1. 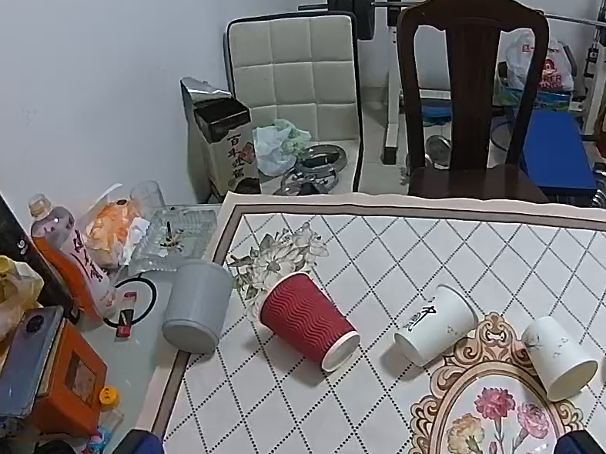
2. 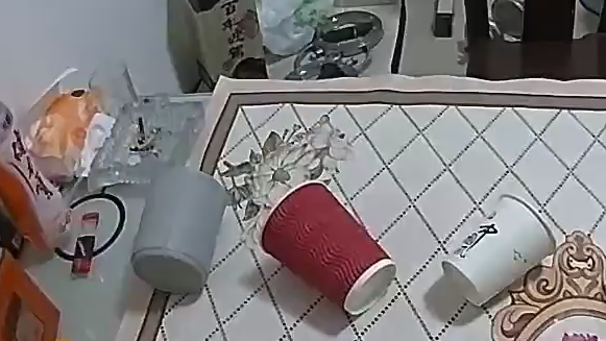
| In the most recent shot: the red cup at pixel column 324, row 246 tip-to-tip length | 12.5 centimeters |
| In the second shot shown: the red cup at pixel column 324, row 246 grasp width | 7.5 centimeters |
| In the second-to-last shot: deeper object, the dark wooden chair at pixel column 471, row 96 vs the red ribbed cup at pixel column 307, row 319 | the dark wooden chair |
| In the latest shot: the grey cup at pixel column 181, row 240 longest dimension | 12.8 centimeters |
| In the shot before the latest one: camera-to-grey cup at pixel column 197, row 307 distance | 57.0 centimeters |
